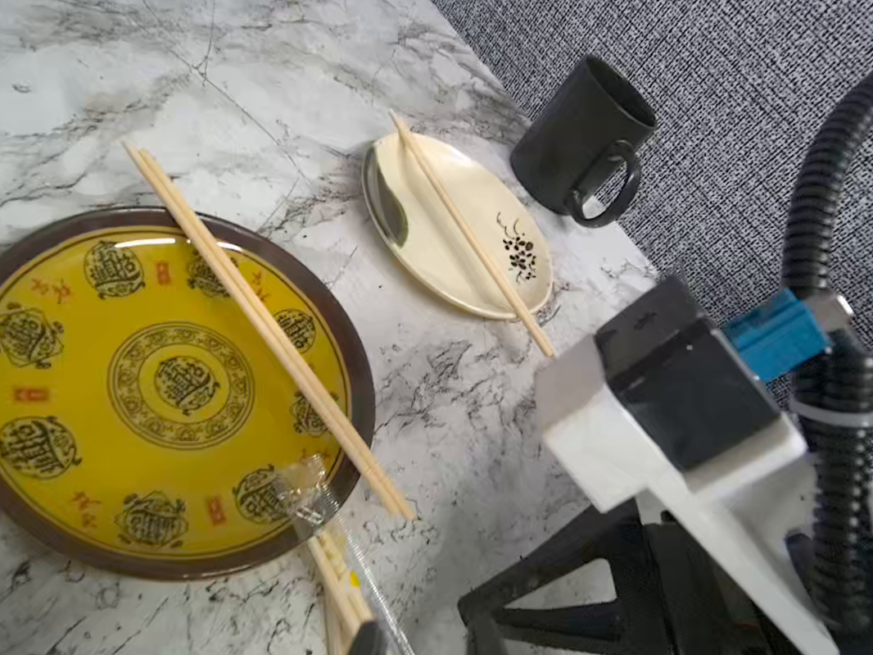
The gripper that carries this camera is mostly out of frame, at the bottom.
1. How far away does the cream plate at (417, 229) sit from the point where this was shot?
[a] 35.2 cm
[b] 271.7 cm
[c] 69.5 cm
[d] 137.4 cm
[a]
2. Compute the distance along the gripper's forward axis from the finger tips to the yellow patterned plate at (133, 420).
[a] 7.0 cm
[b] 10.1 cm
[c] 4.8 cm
[b]
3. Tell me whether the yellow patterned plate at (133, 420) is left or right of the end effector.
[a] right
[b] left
[b]
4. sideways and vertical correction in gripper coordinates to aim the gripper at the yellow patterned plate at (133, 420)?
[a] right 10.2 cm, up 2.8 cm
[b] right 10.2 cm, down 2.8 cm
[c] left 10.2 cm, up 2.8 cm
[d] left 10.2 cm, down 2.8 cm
[d]
